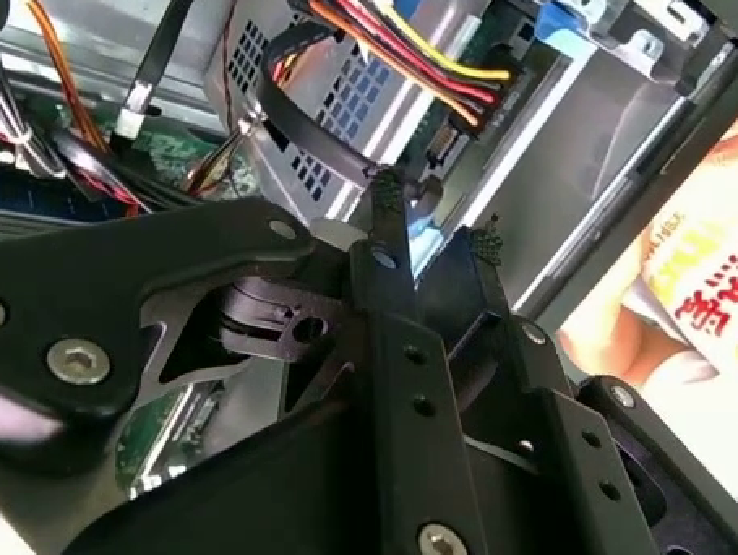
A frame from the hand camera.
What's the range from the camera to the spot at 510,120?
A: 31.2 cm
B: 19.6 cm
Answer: B: 19.6 cm
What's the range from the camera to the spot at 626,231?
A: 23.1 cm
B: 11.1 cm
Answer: A: 23.1 cm
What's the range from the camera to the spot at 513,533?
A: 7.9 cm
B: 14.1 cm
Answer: A: 7.9 cm
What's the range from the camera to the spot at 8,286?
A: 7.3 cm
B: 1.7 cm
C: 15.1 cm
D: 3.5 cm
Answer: A: 7.3 cm
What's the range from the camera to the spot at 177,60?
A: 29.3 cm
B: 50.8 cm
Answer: A: 29.3 cm
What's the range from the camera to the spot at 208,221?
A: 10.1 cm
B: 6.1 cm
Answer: A: 10.1 cm
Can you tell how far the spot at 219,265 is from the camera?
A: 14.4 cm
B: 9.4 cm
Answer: B: 9.4 cm
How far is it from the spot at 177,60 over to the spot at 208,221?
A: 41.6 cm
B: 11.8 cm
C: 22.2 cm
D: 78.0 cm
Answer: C: 22.2 cm
